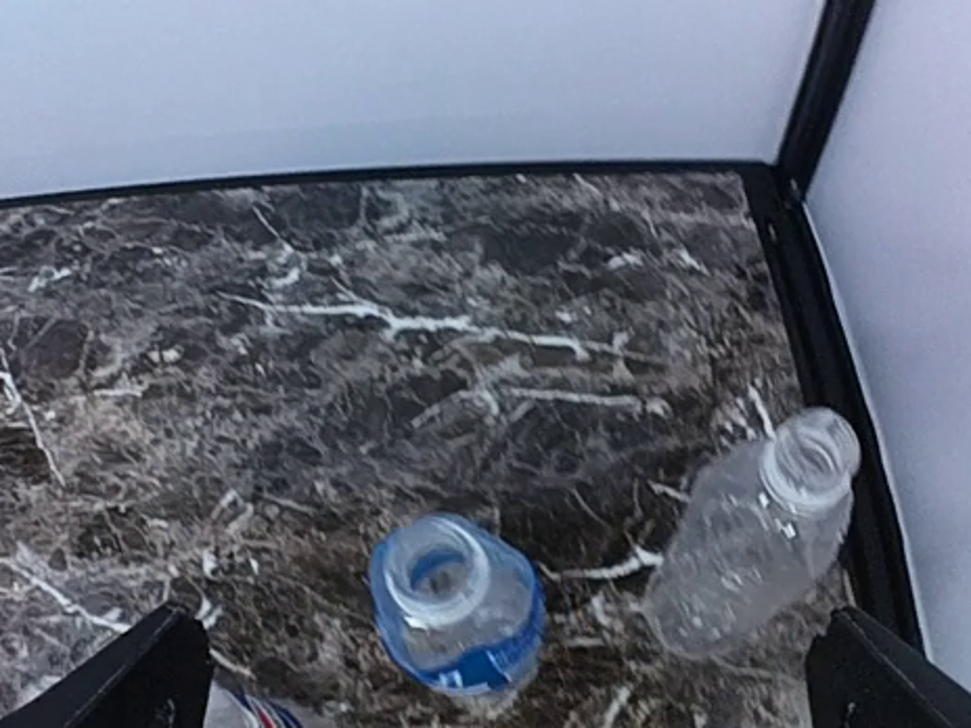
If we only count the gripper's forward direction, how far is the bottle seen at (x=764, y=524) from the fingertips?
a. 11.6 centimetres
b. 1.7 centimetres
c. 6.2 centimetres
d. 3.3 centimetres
a.
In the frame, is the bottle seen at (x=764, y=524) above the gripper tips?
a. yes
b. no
a.
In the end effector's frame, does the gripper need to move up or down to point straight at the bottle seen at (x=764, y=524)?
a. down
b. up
a.
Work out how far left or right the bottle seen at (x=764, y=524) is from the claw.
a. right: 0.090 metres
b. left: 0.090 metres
a.
